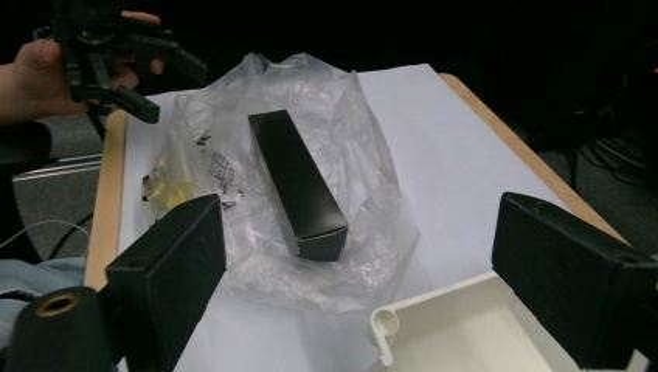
Query: Depth estimate for the point at 273,261, please. Report lengths in inches. Just the number.
Result: 10.5
Query: Which one is more in the foreground, the point at 365,182 or the point at 188,129?
Result: point at 188,129
Query: need distance the point at 90,174 to the point at 188,129
Report lengths in inches. Just the number.
Result: 48.7
